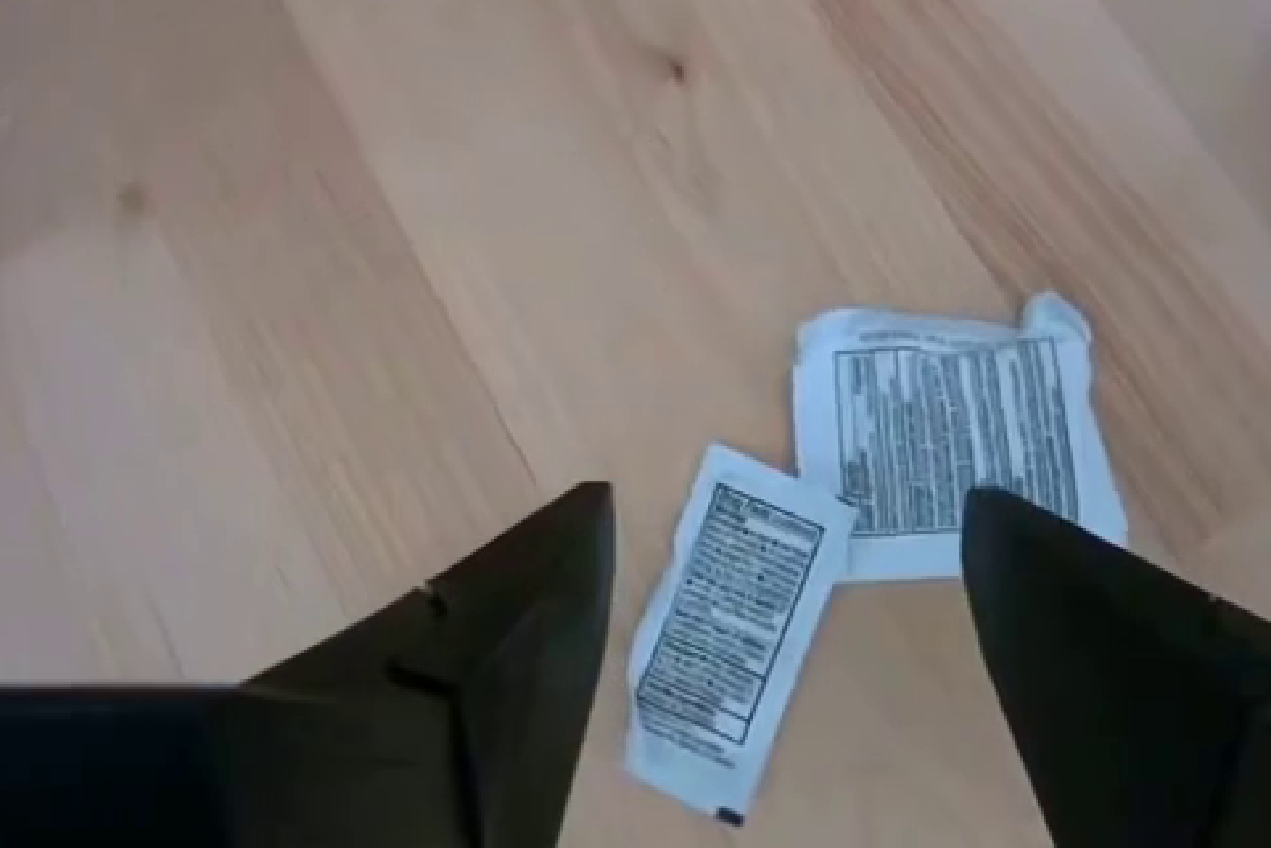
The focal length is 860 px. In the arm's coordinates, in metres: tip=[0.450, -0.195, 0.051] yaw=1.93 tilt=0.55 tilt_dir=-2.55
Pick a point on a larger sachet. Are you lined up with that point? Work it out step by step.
Larger sachet: at (957, 434)
Spot straight below the gripper: (806, 534)
Offset right in the picture ≈ 0.028 m
Offset up in the picture ≈ 0.017 m
Picture right, in the arm's axes = (cos(yaw), sin(yaw)) = (cos(1.93), sin(1.93)) = (-0.352, 0.936)
Picture up, in the arm's axes = (-sin(yaw), cos(yaw)) = (-0.936, -0.352)
Move = offset right · picture right + offset up · picture up = 0.028 · (-0.352, 0.936) + 0.017 · (-0.936, -0.352) = (-0.026, 0.020) m
New position = tip + move = (0.450, -0.195) + (-0.026, 0.020) = (0.424, -0.175) m
Distance to move = √((-0.026)² + 0.020²) = 0.033 m
Lined up (within 0.02 m)? 0.033 ≥ 0.02, so no
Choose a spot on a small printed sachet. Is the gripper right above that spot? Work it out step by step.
Small printed sachet: at (727, 624)
Spot straight below the gripper: (806, 534)
Offset right in the picture ≈ -0.015 m
Offset up in the picture ≈ -0.016 m
Picture right, in the arm's axes = (cos(yaw), sin(yaw)) = (cos(1.93), sin(1.93)) = (-0.352, 0.936)
Picture up, in the arm's axes = (-sin(yaw), cos(yaw)) = (-0.936, -0.352)
Move = offset right · picture right + offset up · picture up = -0.015 · (-0.352, 0.936) + (-0.016) · (-0.936, -0.352) = (0.020, -0.008) m
New position = tip + move = (0.450, -0.195) + (0.020, -0.008) = (0.470, -0.203) m
Distance to move = √(0.020² + (-0.008)²) = 0.022 m
Lined up (within 0.02 m)? 0.022 ≥ 0.02, so no
